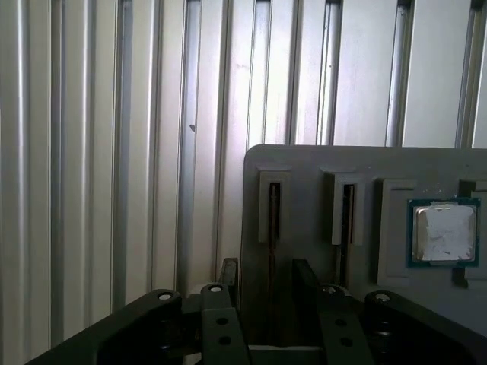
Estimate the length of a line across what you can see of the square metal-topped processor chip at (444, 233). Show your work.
Physical span ≈ 3.4 cm
Opposite edges: (444, 201), (444, 265)
Span in the image = 265 - 201 = 64 px
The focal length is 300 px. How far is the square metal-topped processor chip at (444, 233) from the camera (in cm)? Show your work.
Depth = focal length * physical span / span in the image = 300 * 3.4 / 64 = 15.9 cm
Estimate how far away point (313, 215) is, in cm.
16.6
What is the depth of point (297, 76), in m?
0.168
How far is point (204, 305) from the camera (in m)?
0.101
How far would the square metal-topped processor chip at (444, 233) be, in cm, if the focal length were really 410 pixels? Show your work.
Depth = focal length * physical span / span in the image = 410 * 3.4 / 64 = 21.8 cm
